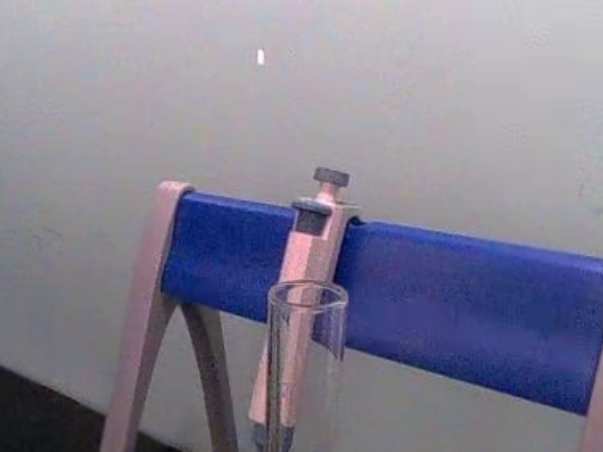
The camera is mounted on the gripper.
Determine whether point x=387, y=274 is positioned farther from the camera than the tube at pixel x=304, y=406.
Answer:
Yes
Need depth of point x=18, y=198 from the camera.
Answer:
Approximately 68.3cm
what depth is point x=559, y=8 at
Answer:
Approximately 37.5cm
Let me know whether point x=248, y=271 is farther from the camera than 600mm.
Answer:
No
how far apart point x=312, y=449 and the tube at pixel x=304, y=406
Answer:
Approximately 1.1cm
